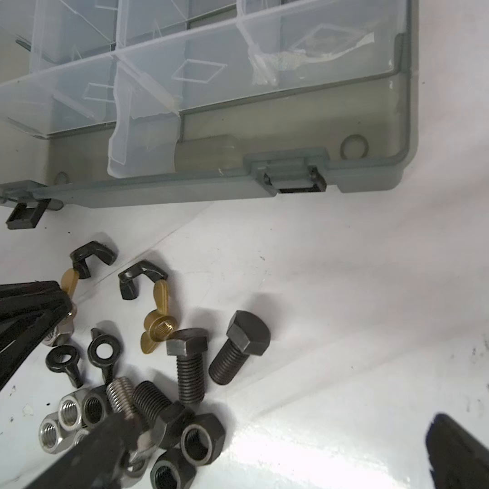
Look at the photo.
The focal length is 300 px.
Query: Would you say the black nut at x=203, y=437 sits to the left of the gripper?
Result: yes
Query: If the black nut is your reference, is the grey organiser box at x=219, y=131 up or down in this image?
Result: up
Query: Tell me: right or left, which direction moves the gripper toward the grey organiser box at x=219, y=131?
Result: left
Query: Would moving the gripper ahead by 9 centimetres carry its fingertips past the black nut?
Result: yes
